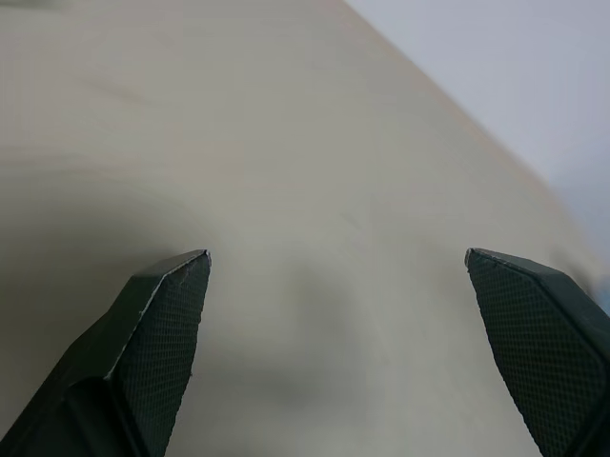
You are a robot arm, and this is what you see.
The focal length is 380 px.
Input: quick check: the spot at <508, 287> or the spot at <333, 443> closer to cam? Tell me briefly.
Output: The spot at <508, 287> is nearer.
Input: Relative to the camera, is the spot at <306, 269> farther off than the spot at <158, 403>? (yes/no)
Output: Yes
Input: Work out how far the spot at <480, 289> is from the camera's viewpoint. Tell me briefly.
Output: 9.6 cm, roughly.
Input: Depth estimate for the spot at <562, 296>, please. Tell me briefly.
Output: I'd say 6.9 cm.
